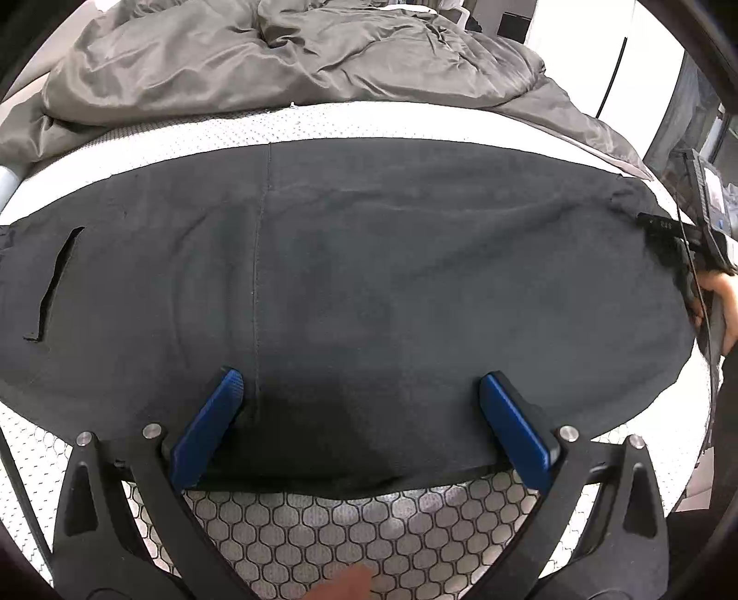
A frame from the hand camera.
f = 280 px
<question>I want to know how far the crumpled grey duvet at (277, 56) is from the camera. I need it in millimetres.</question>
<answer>Approximately 302 mm</answer>
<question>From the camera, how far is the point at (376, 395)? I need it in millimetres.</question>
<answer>Approximately 112 mm</answer>
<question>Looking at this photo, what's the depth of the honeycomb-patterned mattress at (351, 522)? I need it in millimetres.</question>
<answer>Approximately 85 mm</answer>
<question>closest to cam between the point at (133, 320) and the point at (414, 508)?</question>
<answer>The point at (414, 508)</answer>
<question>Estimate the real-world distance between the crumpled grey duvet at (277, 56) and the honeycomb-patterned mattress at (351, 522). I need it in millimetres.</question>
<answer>Approximately 510 mm</answer>
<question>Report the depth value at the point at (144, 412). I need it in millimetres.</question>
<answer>Approximately 95 mm</answer>
